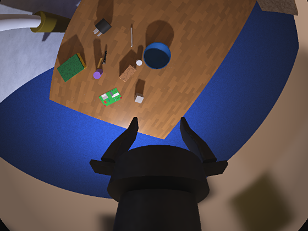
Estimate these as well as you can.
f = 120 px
Q: what depth is the box @ (127, 72) at
Tell me briefly.
A: That's 393 mm.
Q: depth from camera for the bolt @ (104, 58)
Tell me briefly.
A: The depth is 353 mm.
Q: does the cube @ (138, 98) sit further than 700 mm away from the lens
A: no
Q: Give the depth of the point at (76, 161) relative to the camera. Tell me briefly.
A: Maybe 1822 mm.
Q: What's the depth to the bowl @ (156, 55)? Tell me briefly.
A: It's about 396 mm away.
